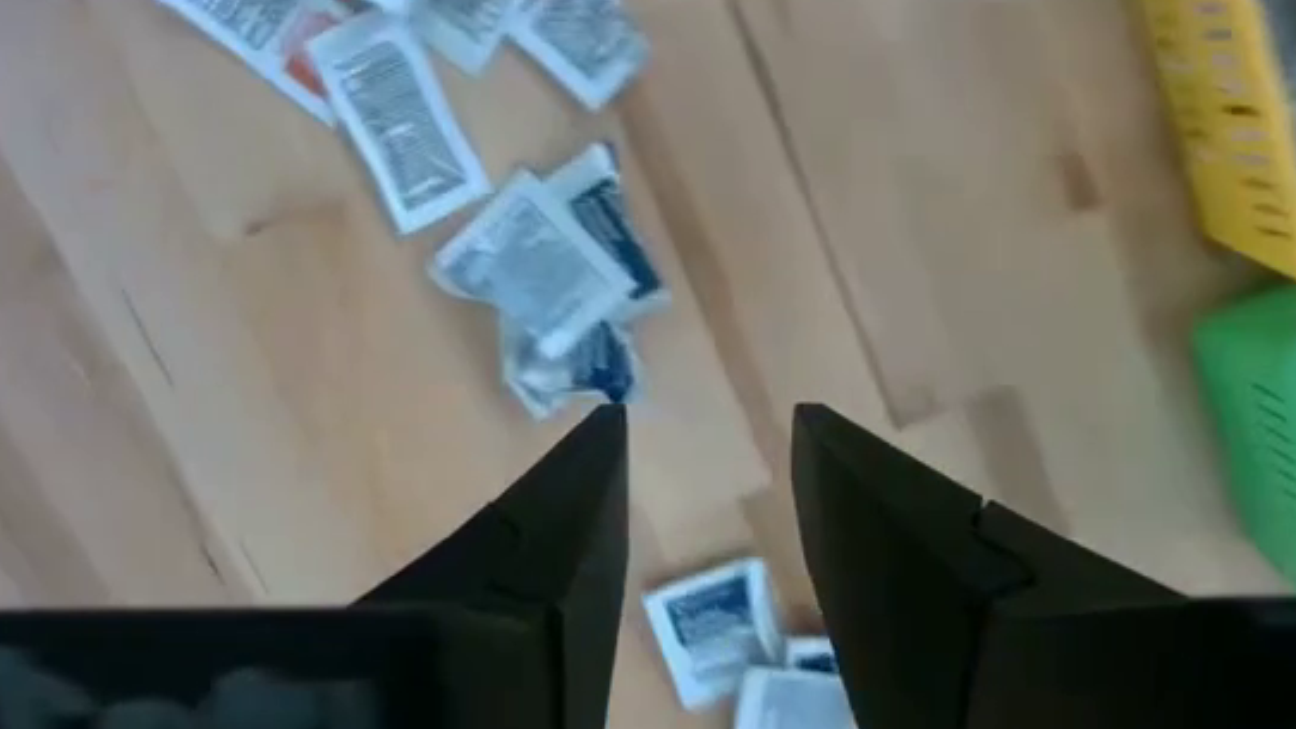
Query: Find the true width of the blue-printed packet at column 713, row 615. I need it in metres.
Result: about 0.042 metres
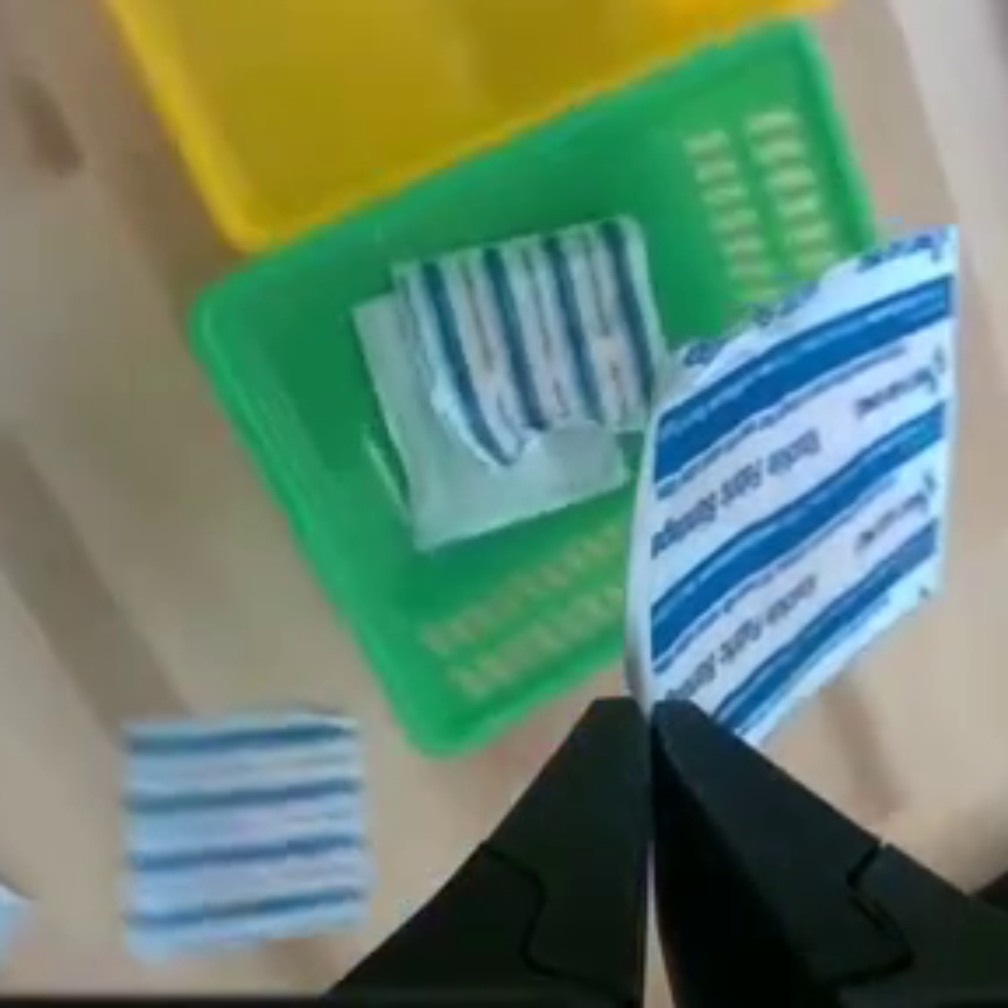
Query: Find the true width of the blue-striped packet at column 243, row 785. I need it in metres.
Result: about 0.061 metres
